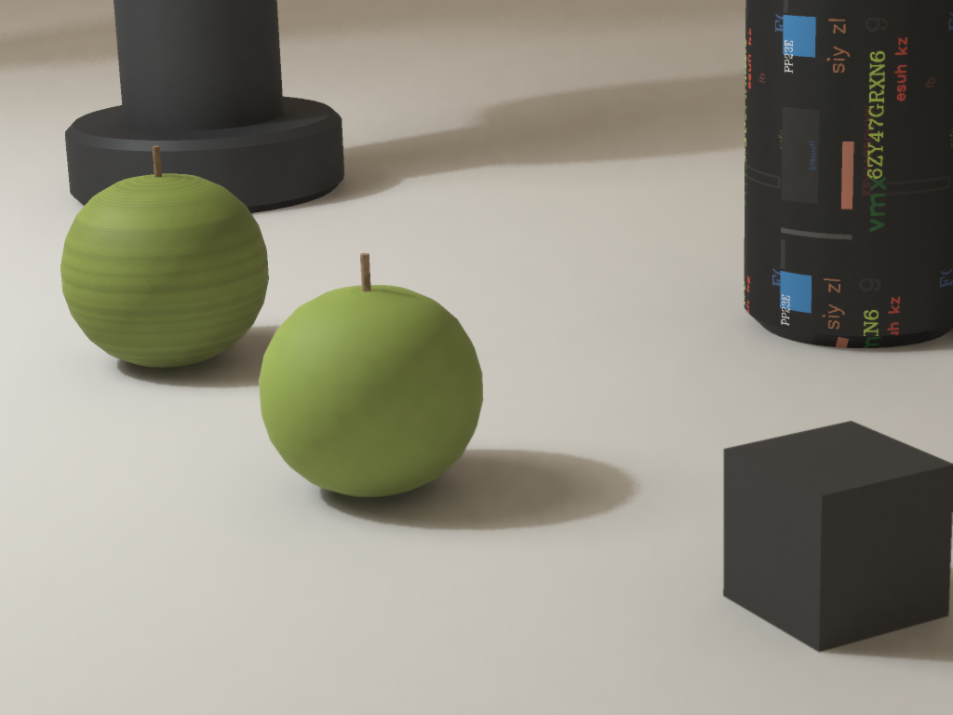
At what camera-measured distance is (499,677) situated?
1.478ft

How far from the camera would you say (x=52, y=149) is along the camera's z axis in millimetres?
1079

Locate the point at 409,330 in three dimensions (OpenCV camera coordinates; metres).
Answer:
(-0.018, -0.007, 0.538)

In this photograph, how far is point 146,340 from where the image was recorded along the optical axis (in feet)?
2.169

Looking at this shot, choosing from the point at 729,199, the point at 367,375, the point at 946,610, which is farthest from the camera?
the point at 729,199

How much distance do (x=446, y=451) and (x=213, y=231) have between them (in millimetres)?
153

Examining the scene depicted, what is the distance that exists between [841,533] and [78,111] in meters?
0.826

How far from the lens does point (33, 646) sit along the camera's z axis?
18.66 inches

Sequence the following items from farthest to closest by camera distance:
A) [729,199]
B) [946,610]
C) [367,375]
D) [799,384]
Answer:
[729,199]
[799,384]
[367,375]
[946,610]

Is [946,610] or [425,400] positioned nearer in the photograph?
[946,610]

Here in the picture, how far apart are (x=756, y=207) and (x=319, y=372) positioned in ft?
0.701

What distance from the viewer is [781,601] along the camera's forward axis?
468mm

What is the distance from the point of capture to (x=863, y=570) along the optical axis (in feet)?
1.502

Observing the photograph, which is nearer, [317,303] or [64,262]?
[317,303]

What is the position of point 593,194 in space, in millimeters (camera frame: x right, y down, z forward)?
(53, -74, 930)

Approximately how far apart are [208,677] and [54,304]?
0.343m

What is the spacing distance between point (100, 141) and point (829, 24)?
0.384 m

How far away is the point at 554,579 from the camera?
50.2 centimetres

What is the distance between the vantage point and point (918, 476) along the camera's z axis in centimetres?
45.9

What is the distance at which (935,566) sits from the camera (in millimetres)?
468

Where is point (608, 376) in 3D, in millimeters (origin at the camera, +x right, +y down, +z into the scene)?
(43, 6, 662)

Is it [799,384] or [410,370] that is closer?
[410,370]

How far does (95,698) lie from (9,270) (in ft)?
1.339
